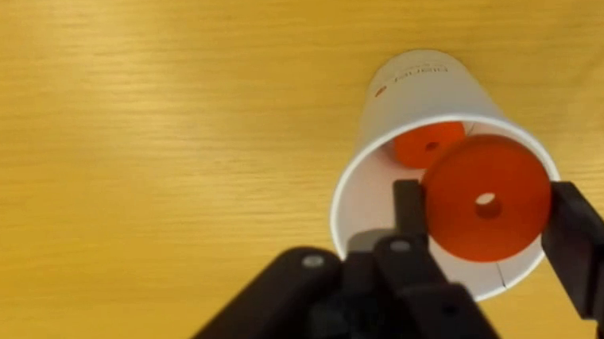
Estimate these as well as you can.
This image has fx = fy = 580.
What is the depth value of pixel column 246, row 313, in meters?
around 0.106 m

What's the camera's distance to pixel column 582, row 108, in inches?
around 11.8 in

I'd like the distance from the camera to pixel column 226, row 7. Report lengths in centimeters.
around 29.3 cm

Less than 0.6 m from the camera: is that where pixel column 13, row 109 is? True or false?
true

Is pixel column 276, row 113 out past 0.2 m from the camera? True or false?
true

